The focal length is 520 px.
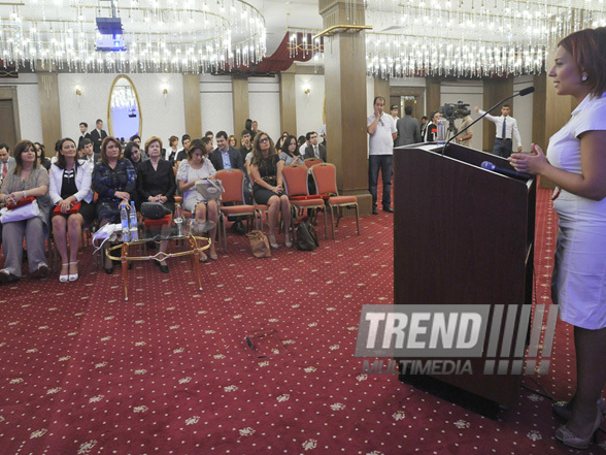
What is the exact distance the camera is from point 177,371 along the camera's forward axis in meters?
2.99

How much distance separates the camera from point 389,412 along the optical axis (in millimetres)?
2410

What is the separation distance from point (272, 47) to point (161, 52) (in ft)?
9.34

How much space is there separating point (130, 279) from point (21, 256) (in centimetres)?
109

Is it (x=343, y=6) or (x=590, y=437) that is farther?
(x=343, y=6)

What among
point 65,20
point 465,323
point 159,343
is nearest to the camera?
point 465,323

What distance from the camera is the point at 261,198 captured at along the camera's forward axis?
645cm

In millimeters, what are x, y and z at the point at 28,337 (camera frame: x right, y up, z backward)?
(-1896, -762, -3660)

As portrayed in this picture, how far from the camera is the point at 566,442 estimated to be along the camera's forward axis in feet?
6.70

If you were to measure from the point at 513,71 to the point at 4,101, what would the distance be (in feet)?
47.6

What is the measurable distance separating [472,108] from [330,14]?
1247 cm

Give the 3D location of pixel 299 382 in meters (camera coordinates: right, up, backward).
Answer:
(-0.02, -0.82, -2.78)

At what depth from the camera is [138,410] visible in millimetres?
2578

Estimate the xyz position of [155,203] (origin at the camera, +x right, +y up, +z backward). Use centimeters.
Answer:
(-148, 24, -528)

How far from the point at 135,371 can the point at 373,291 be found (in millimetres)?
2040

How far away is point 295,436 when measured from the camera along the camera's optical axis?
226 cm

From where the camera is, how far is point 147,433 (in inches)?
92.7

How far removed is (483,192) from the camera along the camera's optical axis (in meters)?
2.10

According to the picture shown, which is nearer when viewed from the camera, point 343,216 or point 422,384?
point 422,384

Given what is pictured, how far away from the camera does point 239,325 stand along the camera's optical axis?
3694 mm

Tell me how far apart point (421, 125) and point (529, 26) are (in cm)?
647

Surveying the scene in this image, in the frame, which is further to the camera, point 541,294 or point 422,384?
point 541,294

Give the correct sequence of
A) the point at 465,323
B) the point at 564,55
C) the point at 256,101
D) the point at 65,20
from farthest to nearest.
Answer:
1. the point at 256,101
2. the point at 65,20
3. the point at 465,323
4. the point at 564,55
